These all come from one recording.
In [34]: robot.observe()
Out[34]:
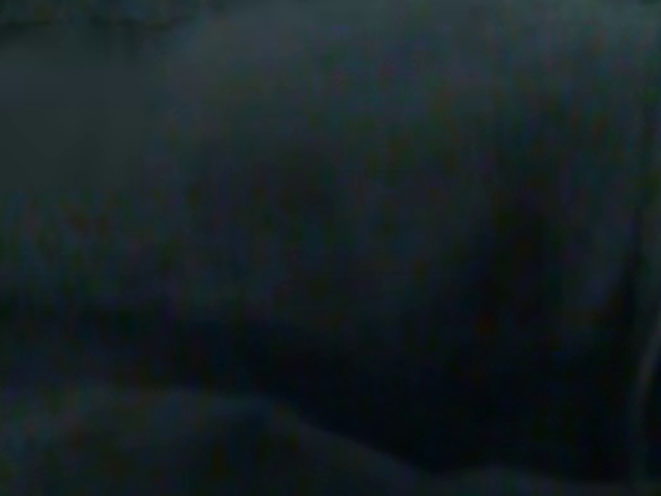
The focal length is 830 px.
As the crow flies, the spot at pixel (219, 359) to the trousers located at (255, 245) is 19 mm.
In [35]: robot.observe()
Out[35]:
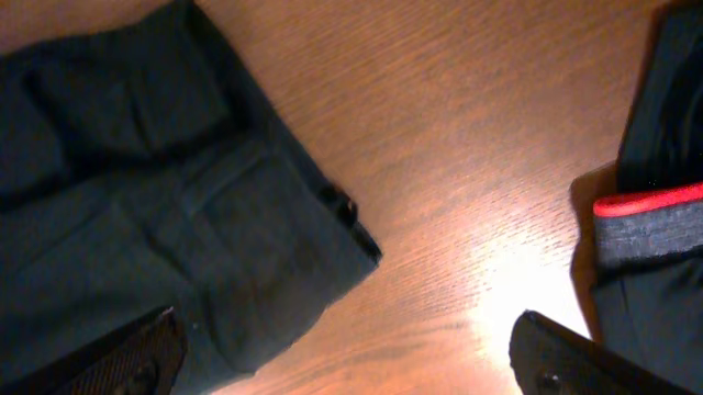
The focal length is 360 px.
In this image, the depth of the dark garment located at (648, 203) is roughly 217 mm.
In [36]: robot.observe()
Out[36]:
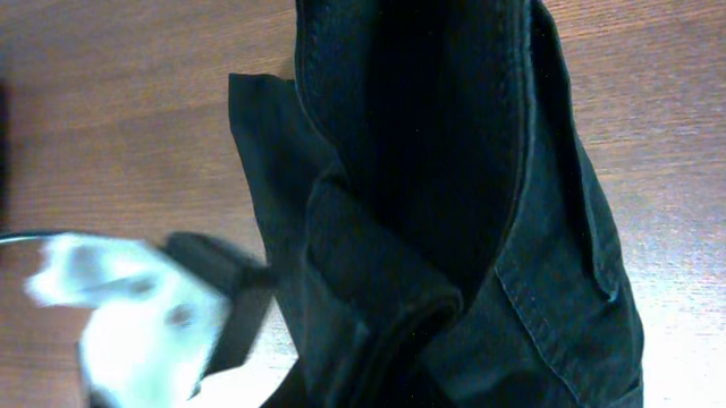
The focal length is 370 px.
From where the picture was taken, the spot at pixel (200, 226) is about 343 mm away.
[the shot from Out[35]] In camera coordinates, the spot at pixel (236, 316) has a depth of 258 mm.
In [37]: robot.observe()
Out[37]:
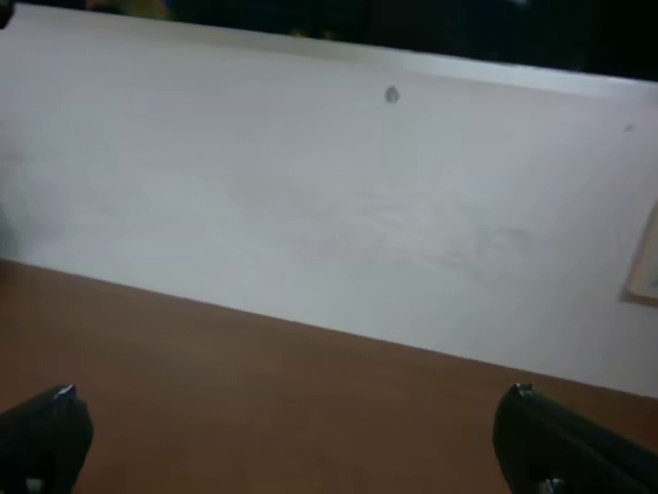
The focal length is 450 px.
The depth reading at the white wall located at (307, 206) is 626 mm.
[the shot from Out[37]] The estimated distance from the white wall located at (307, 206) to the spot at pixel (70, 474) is 550 mm.
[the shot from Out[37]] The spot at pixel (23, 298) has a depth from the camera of 576 mm.
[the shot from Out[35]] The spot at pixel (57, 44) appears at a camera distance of 221 mm.
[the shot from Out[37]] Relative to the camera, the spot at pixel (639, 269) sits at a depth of 600 mm.
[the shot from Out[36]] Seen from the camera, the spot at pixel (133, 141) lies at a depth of 354 mm.
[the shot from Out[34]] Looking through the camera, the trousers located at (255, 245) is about 133 mm away.
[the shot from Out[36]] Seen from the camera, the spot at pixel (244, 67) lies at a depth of 314 mm.
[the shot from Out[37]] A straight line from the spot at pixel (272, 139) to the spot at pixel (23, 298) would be 407 mm long.
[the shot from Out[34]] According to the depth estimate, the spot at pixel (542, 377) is 128 mm from the camera.
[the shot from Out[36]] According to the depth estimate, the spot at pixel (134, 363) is 129 mm from the camera.
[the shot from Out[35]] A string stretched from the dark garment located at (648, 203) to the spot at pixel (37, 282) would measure 413 mm.
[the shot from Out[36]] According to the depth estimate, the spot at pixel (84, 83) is 364 mm from the camera.
